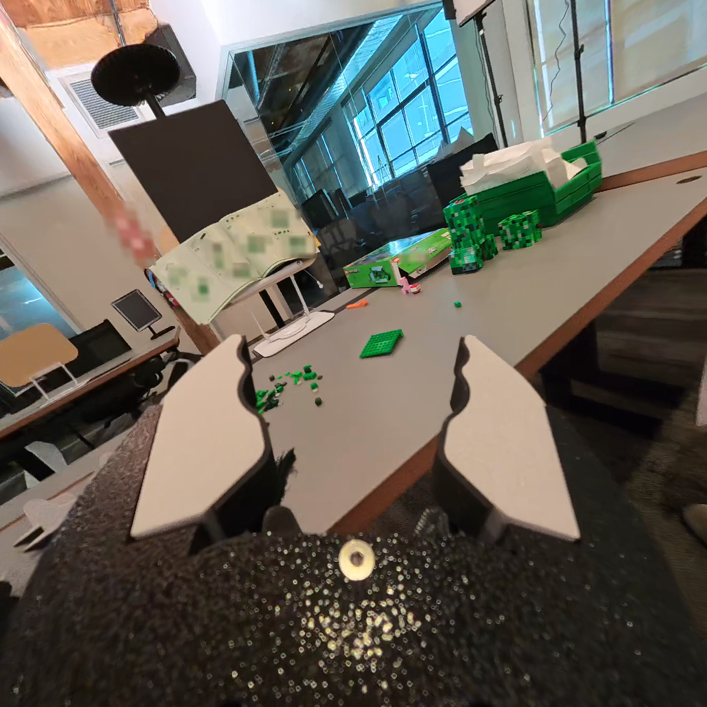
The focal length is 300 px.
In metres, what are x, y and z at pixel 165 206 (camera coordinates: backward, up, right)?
(-0.703, 0.348, -0.446)

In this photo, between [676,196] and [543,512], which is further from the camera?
[676,196]

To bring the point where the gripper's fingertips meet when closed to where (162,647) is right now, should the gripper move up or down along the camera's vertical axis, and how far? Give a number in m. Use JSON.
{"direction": "down", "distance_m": 0.049}

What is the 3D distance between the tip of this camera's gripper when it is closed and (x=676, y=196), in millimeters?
795

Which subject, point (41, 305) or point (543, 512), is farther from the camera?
point (41, 305)

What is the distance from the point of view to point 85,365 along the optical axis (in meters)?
2.44

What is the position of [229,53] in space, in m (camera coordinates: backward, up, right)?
(-2.452, 2.476, -1.024)

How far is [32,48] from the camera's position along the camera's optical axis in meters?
2.68

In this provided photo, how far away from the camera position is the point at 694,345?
1.14m

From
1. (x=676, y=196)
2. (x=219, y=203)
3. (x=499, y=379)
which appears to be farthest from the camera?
(x=219, y=203)

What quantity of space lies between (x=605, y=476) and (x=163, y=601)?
0.09 meters

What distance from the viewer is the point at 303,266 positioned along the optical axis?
0.81 meters

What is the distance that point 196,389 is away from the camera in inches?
3.59

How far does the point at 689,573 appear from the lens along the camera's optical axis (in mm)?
654

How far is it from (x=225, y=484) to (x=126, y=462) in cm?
2.5

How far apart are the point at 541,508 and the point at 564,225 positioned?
32.94 inches

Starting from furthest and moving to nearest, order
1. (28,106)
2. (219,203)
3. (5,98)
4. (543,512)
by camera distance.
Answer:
1. (5,98)
2. (28,106)
3. (219,203)
4. (543,512)

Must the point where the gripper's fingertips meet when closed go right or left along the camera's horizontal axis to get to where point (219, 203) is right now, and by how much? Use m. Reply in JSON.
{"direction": "left", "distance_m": 0.337}

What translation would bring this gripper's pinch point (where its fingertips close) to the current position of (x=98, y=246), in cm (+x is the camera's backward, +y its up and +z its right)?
(-306.4, 114.8, -276.2)

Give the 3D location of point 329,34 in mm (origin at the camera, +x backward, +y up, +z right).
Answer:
(-3838, 4124, -317)

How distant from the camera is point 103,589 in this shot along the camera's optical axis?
0.161 ft

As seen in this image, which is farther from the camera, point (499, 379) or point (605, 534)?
point (499, 379)

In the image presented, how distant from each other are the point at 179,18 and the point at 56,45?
1.23 metres

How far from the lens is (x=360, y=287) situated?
983 mm

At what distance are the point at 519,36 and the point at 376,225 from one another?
8.370 feet

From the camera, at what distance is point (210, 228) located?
0.72m

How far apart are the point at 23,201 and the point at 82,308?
1.08 m
